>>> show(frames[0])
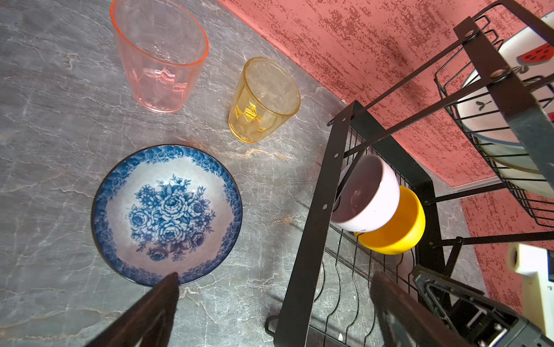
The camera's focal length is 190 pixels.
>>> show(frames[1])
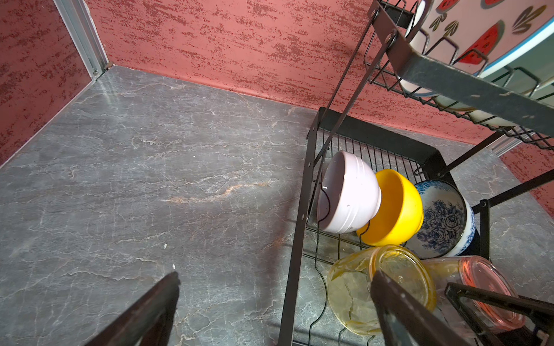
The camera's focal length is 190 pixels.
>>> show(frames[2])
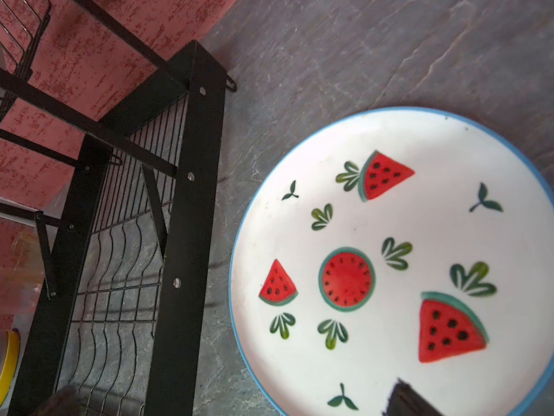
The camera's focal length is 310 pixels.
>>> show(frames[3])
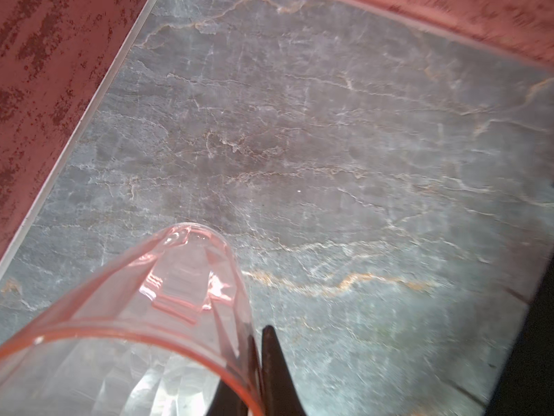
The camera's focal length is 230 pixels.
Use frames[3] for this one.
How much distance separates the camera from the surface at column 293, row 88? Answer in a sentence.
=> From the lens, the surface at column 293, row 88 is about 10.0 in away.
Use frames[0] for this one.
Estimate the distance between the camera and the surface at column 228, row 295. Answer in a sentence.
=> The z-distance from the camera to the surface at column 228, row 295 is 8.7 in.
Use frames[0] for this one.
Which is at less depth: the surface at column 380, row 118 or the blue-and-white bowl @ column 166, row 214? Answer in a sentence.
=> Between the surface at column 380, row 118 and the blue-and-white bowl @ column 166, row 214, the one closer to the camera is the blue-and-white bowl @ column 166, row 214.
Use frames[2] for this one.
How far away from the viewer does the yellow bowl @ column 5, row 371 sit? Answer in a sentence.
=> Seen from the camera, the yellow bowl @ column 5, row 371 lies at a depth of 15.5 in.
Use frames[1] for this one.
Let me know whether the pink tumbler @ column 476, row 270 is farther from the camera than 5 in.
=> Yes.
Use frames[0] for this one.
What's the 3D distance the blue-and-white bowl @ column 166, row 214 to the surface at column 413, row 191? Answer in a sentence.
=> Going straight from the blue-and-white bowl @ column 166, row 214 to the surface at column 413, row 191 covers 21.2 in.
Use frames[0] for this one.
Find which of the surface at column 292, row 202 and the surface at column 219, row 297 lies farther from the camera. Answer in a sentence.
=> When the surface at column 292, row 202 and the surface at column 219, row 297 are compared by camera distance, the farther is the surface at column 292, row 202.
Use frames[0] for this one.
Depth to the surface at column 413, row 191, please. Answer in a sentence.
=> The surface at column 413, row 191 is at a depth of 19.1 in.
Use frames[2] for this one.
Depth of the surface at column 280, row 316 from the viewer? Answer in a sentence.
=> The range from the camera to the surface at column 280, row 316 is 9.5 in.
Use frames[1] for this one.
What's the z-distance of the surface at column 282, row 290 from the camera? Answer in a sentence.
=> The range from the camera to the surface at column 282, row 290 is 10.2 in.
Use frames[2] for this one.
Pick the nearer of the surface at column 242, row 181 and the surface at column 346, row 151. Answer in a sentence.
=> Measured from the camera, the closer of the surface at column 242, row 181 and the surface at column 346, row 151 is the surface at column 346, row 151.
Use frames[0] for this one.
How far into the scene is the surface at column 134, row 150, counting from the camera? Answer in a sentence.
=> The depth of the surface at column 134, row 150 is 8.8 in.
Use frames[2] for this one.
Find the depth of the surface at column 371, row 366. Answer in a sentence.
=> The camera sees the surface at column 371, row 366 at a depth of 7.7 in.
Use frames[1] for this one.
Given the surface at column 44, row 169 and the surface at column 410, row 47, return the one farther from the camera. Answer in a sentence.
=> Of the surface at column 44, row 169 and the surface at column 410, row 47, the camera is farther from the surface at column 44, row 169.
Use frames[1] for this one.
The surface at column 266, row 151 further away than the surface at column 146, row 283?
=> Yes.
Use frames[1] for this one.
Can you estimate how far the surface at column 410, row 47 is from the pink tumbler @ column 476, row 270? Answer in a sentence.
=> The distance separating the pink tumbler @ column 476, row 270 and the surface at column 410, row 47 is roughly 8.8 in.
